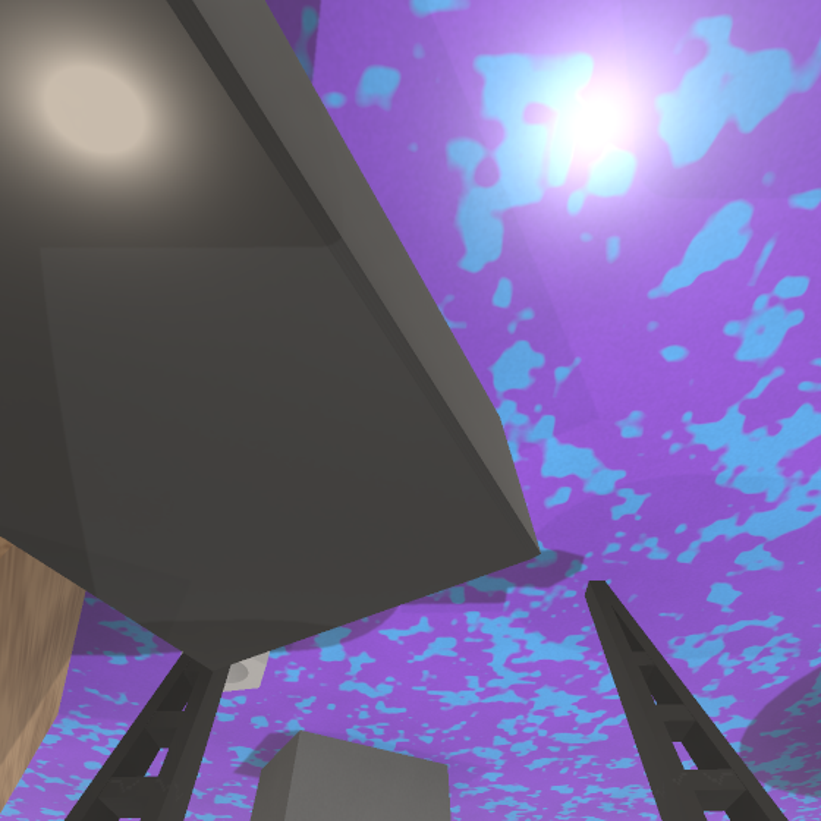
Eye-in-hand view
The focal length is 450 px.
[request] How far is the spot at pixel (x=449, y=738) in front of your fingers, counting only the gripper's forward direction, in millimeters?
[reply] Approximately 7 millimeters.
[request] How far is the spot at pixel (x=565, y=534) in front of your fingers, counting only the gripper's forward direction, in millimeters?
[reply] Approximately 6 millimeters.
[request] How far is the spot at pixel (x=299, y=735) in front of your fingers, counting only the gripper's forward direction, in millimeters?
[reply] Approximately 6 millimeters.
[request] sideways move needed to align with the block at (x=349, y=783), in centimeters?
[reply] Left by 2 centimeters.
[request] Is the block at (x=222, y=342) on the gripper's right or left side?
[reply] Left.
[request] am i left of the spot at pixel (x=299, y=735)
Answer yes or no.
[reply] No.
